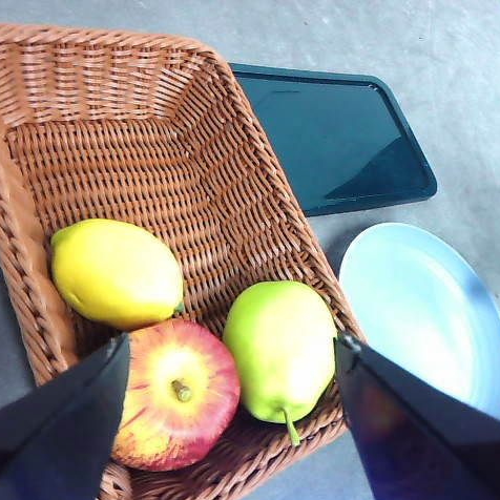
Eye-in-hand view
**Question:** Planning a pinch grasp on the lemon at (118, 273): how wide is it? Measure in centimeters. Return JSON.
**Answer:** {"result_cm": 7.0}

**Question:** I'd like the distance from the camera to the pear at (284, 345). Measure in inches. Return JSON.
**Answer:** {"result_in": 10.1}

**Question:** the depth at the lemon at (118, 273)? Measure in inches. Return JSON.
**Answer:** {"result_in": 9.9}

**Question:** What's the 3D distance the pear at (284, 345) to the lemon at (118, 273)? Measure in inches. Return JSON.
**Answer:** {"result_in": 3.8}

